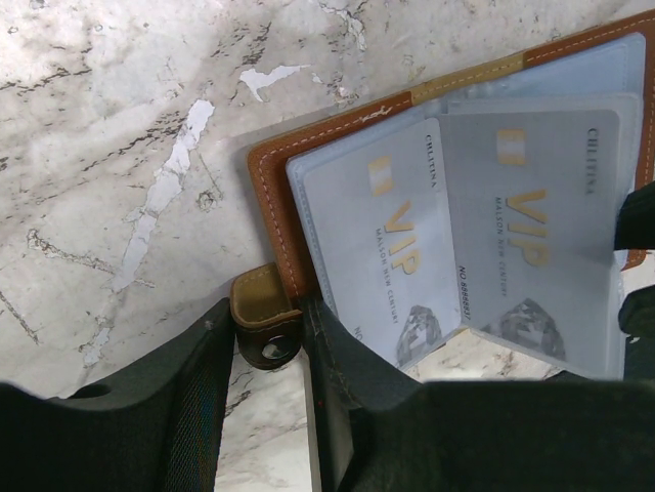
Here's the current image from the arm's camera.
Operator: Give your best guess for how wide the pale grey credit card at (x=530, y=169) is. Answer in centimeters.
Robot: Just about 4.9cm.
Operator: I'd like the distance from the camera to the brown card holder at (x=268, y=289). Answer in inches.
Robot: About 5.8in from the camera.
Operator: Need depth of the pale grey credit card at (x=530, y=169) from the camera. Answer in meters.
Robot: About 0.128m.
